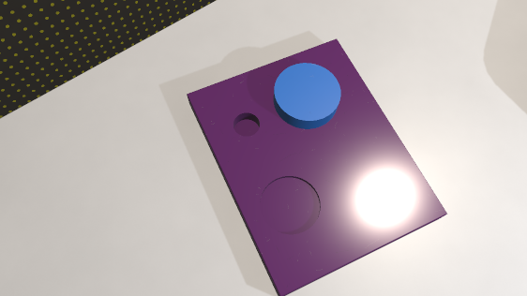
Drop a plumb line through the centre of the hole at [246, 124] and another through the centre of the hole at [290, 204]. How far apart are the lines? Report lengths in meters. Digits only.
0.068

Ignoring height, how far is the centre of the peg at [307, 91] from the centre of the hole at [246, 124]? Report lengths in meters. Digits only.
0.049

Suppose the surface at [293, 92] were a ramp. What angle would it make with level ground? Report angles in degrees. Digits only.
0

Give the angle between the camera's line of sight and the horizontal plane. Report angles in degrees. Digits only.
66

